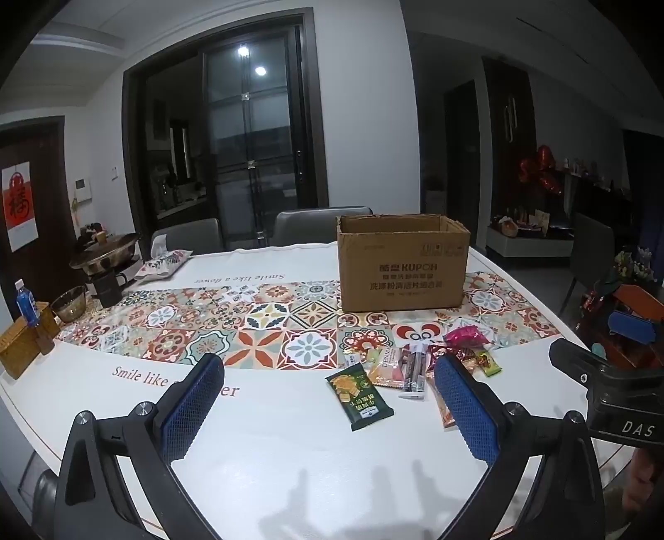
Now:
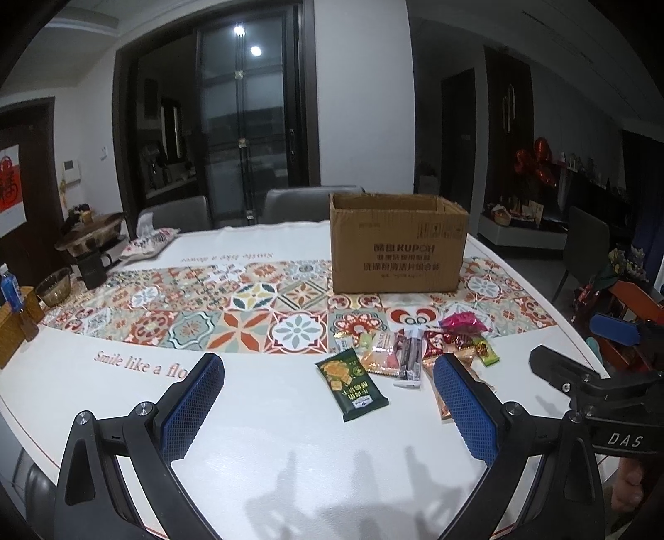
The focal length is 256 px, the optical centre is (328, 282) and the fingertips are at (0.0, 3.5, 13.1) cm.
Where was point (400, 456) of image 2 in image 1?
[405, 464]
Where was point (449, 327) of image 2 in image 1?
[452, 341]
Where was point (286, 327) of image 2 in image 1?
[298, 345]
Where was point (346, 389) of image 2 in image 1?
[354, 401]
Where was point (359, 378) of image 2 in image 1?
[366, 391]
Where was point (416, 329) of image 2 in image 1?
[421, 344]
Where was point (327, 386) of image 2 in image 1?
[336, 398]
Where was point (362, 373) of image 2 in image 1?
[369, 386]
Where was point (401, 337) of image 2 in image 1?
[406, 351]
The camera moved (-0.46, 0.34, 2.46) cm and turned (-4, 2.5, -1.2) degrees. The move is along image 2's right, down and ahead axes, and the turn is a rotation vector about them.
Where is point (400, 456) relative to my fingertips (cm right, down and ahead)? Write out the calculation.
Same point in image 1: (405, 464)
Lens distortion: too large to triangulate
Depth by eye ≈ 20.1 cm
Right of the camera ≈ 7.0 cm
Down from the camera ≈ 17.0 cm
Offset = (right, down, depth) - fingertips = (7.0, 17.0, 20.1) - (0.0, 3.5, 13.1) = (7.0, 13.5, 7.0) cm
If I closed now, would that point be between the fingertips? no
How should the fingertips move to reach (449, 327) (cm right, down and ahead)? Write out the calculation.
Same point in image 1: (452, 341)
Lens distortion: too large to triangulate
Depth by eye ≈ 32.6 cm
Right of the camera ≈ 16.8 cm
Down from the camera ≈ 6.3 cm
Offset = (right, down, depth) - fingertips = (16.8, 6.3, 32.6) - (0.0, 3.5, 13.1) = (16.8, 2.8, 19.5) cm
If I closed now, would that point be between the fingertips? no
